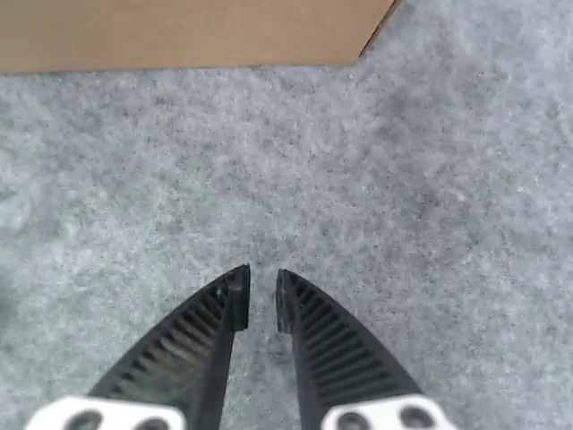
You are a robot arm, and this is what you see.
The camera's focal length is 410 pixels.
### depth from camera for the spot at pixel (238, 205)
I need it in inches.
Approximately 7.1 in.

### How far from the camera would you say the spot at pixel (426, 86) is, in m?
That's 0.196 m.

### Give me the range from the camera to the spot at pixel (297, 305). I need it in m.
Estimated at 0.118 m.

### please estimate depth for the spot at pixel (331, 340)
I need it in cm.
It's 10.3 cm away.

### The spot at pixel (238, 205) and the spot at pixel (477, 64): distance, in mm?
Around 135 mm.

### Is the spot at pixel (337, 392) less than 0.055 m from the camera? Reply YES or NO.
NO

